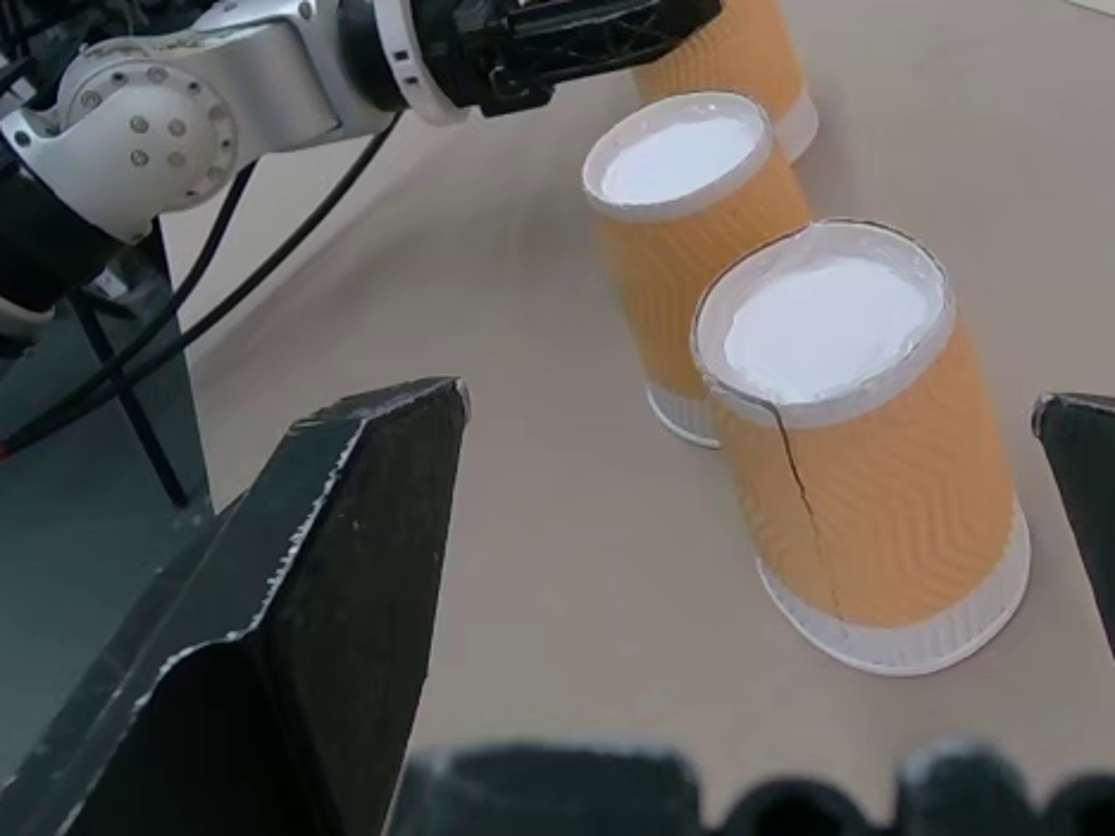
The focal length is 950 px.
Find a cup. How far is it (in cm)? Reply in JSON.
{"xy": [851, 408], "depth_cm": 17.3}
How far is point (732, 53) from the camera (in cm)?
34.8
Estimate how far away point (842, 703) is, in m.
0.215
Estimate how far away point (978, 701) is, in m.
0.206
